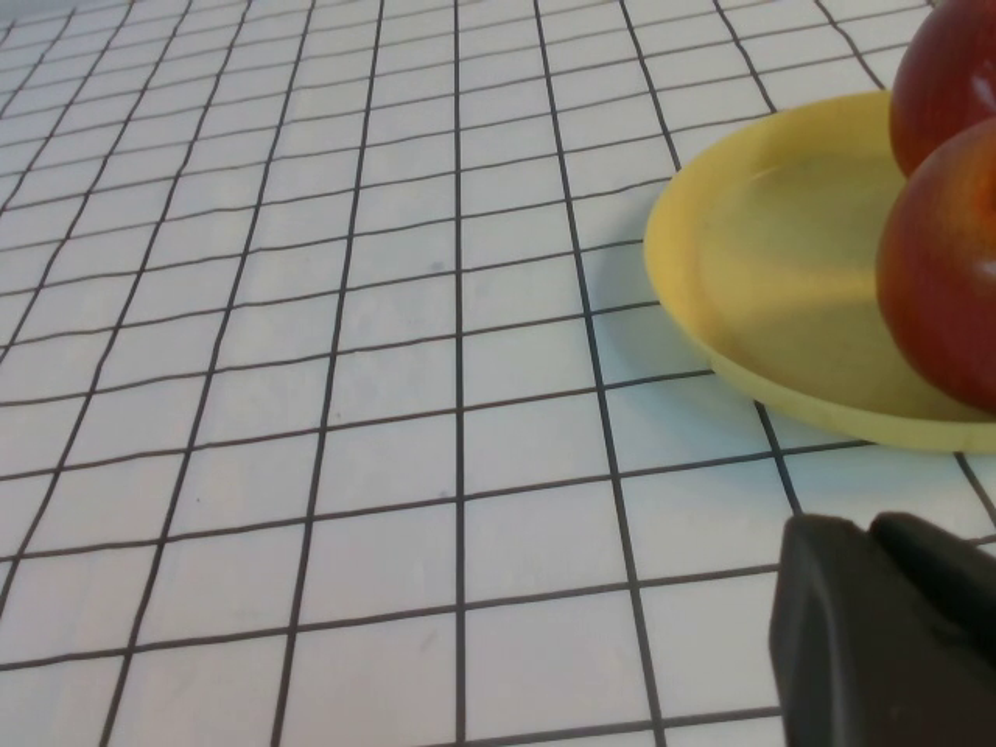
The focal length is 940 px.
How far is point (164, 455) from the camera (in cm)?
34.4
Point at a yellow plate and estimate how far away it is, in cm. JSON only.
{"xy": [763, 234], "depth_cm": 35.6}
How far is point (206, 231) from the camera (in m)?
0.45
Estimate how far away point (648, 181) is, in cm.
40.3
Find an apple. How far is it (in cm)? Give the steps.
Pixel: (939, 240)
Edge pixels: (936, 150), (936, 385)
Apparent span = 385 - 150 = 235 px
Real span ≈ 6.5 cm
Distance = focal length · real span / apparent span = 940 · 6.5 / 235 = 26.0 cm
